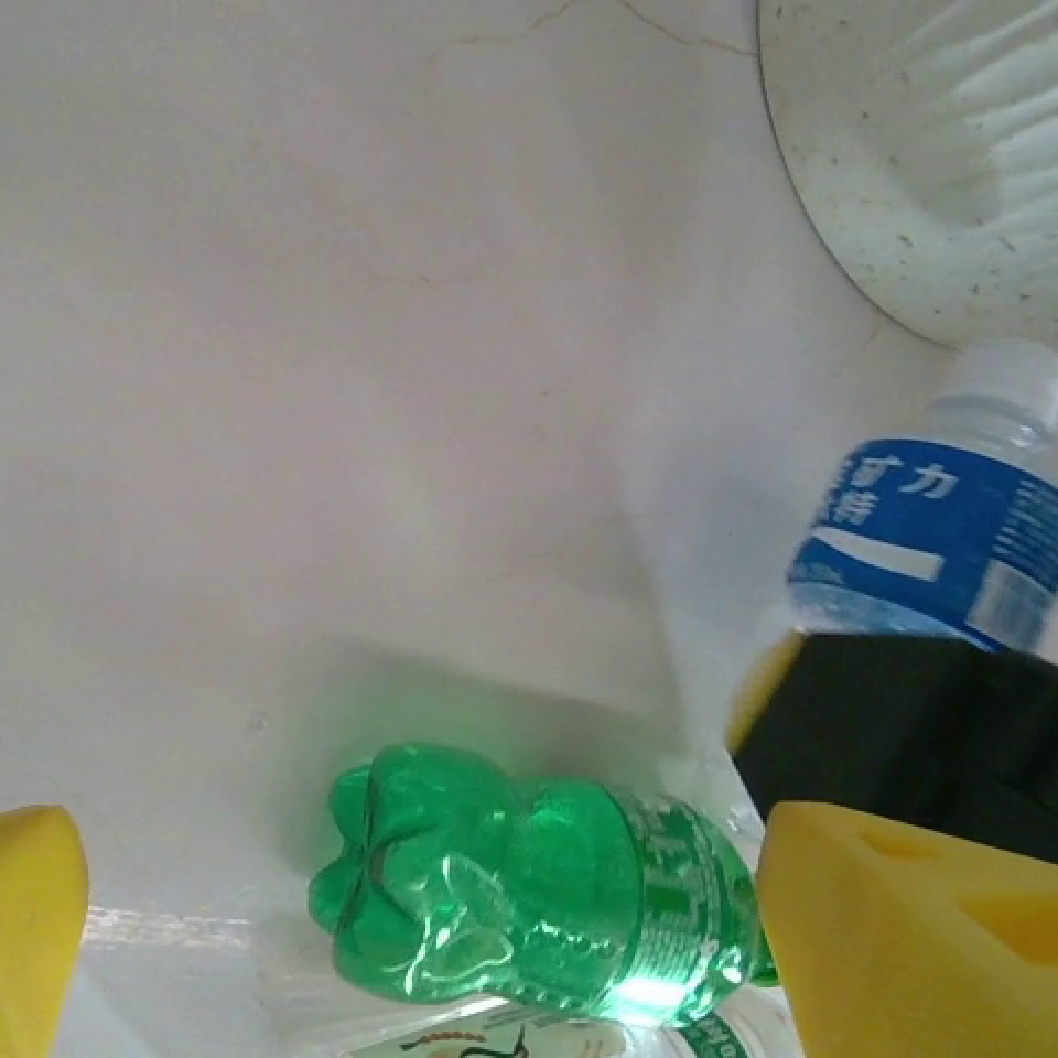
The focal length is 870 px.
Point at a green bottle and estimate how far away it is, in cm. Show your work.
Location: (538, 904)
Opposite edges: (534, 1006), (560, 778)
Size in the image = √((560 - 534)² + (1006 - 778)²) = 229 px
Actual size ≈ 5.6 cm
Distance from the camera = focal length · actual size / size in the image = 870 · 5.6 / 229 = 21.3 cm
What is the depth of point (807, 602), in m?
0.25
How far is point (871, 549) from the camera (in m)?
0.24
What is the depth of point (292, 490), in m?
0.24
